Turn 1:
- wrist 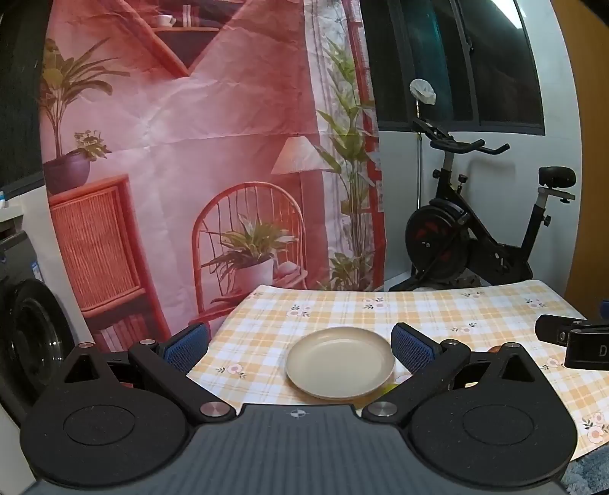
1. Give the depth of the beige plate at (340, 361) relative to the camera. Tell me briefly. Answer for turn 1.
Maybe 51 cm.
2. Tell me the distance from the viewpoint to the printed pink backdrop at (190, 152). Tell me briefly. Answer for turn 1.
67 cm.
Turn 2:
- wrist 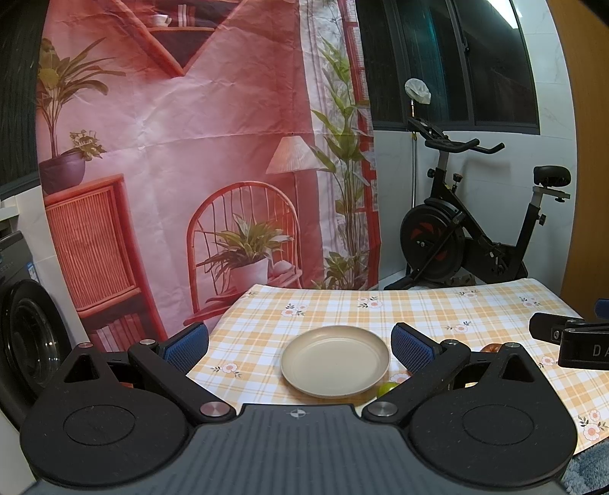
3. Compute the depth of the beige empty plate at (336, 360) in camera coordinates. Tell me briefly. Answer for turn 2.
Around 51 cm.
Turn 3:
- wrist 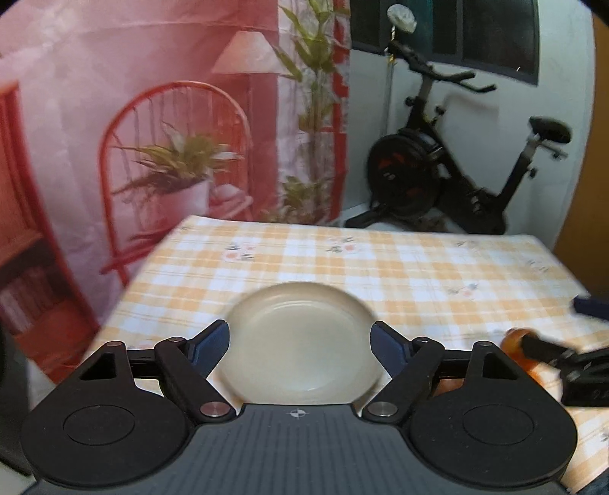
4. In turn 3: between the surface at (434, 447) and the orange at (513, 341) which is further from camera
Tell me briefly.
The orange at (513, 341), by depth.
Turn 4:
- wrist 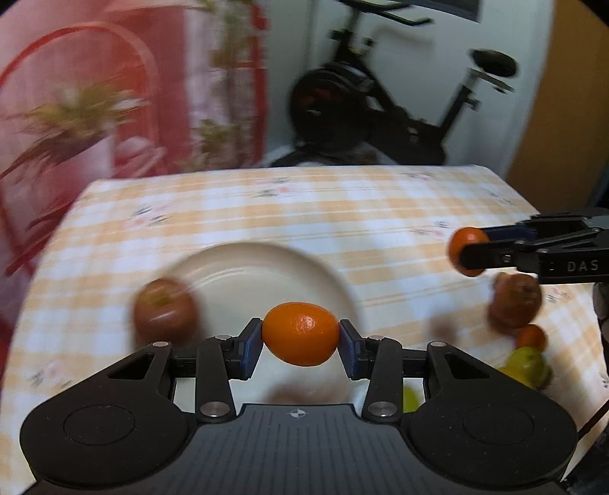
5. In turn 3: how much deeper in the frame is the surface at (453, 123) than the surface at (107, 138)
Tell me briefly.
Something like 87 cm.
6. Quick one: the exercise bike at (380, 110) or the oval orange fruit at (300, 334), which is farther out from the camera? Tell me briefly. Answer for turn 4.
The exercise bike, it's more distant.
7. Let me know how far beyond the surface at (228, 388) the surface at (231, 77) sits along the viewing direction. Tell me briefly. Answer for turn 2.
Estimated 23 cm.
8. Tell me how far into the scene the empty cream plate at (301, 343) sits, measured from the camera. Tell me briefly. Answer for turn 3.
Roughly 34 cm.
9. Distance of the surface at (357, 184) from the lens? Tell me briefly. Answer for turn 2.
Its depth is about 116 cm.
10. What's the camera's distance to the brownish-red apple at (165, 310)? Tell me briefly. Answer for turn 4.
Roughly 19 cm.
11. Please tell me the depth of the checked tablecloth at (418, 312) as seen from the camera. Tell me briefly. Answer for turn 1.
63 cm, roughly.
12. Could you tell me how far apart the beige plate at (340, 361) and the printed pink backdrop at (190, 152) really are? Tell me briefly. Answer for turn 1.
About 62 cm.
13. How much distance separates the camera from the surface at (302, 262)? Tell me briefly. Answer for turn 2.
Estimated at 105 cm.
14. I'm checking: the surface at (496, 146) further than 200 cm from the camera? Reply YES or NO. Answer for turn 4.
NO
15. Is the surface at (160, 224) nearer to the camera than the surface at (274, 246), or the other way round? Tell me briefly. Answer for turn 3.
The surface at (274, 246) is nearer the lens.
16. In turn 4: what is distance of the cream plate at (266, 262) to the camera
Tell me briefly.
Approximately 29 cm.
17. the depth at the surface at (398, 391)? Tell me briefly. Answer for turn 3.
Roughly 7 cm.
